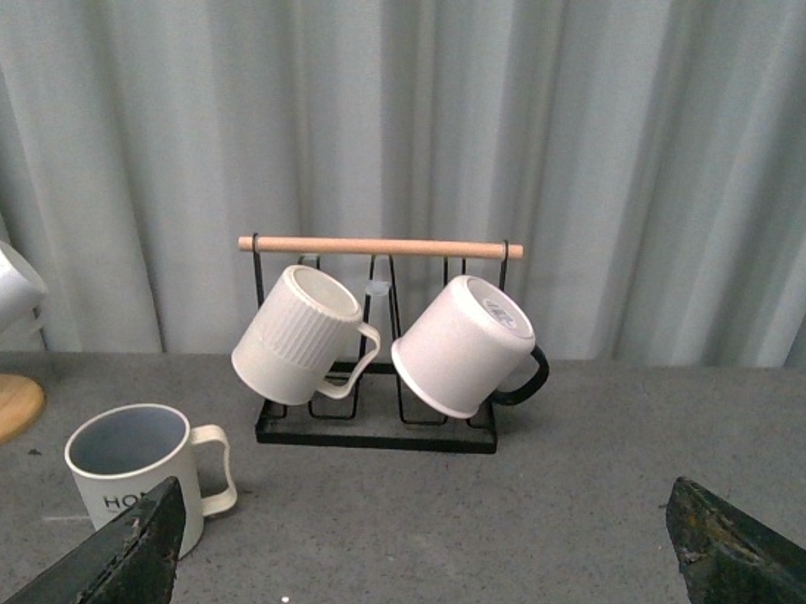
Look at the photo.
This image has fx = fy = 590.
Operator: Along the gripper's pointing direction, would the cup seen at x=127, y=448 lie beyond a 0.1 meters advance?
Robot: yep
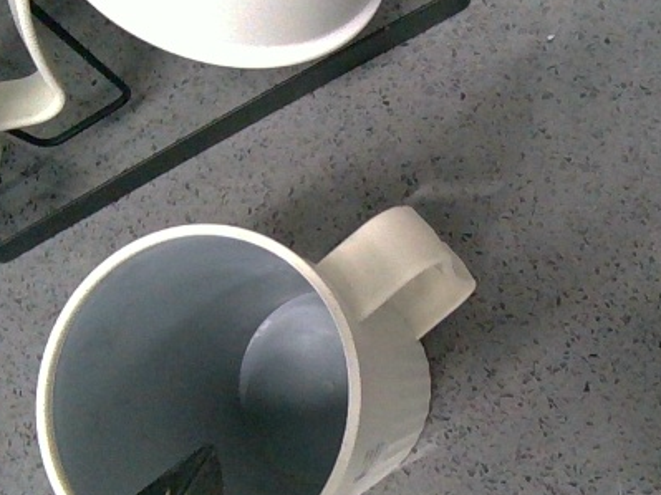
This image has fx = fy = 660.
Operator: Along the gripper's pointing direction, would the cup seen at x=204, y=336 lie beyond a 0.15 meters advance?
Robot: nope
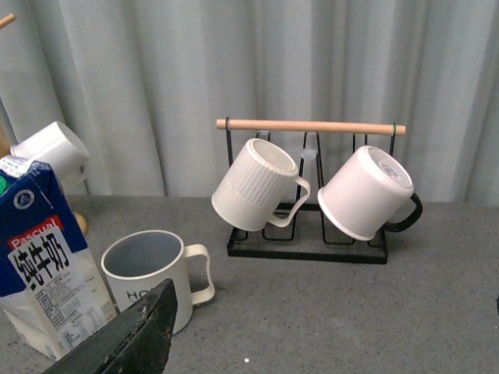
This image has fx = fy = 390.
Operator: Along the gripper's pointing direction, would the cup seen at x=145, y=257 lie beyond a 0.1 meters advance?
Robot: yep
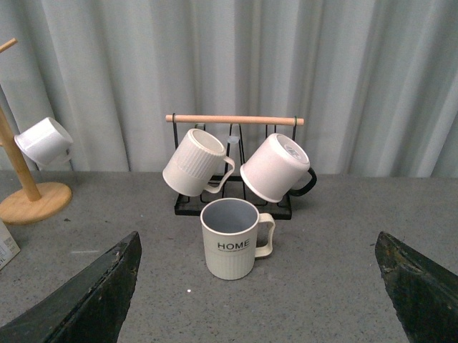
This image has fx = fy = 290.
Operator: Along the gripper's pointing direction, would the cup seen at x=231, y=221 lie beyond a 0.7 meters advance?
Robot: nope
